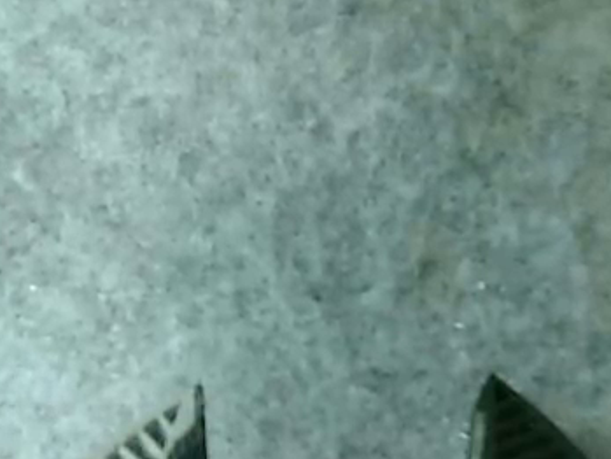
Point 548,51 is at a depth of 0.129 m.
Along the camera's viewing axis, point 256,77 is 0.129 m out.
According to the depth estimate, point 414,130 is 0.129 m from the camera.
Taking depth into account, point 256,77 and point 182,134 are 0.015 m apart.
